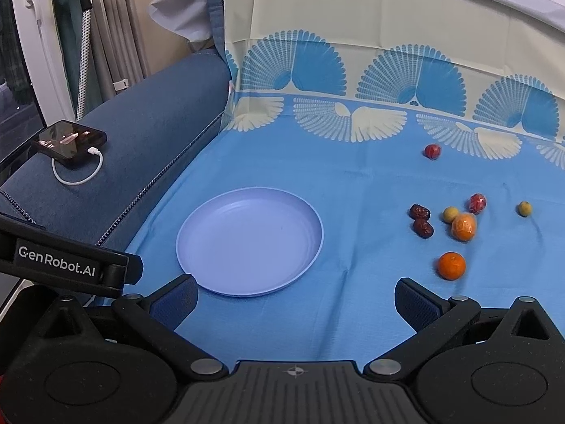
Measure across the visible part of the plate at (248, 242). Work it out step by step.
Real span ≈ 19.6 cm
Opposite edges: (177, 256), (323, 227)
Span in pixels = √((323 − 177)² + (256 − 227)²) = 149 px
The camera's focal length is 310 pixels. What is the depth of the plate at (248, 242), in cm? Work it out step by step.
Depth = focal length × real span ÷ span in pixels = 310 × 19.6 ÷ 149 = 40.8 cm
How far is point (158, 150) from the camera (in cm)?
48.4
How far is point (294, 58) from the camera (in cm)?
67.0
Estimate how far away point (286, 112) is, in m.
0.718
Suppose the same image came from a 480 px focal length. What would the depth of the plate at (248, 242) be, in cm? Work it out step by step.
Depth = focal length × real span ÷ span in pixels = 480 × 19.6 ÷ 149 = 63.1 cm
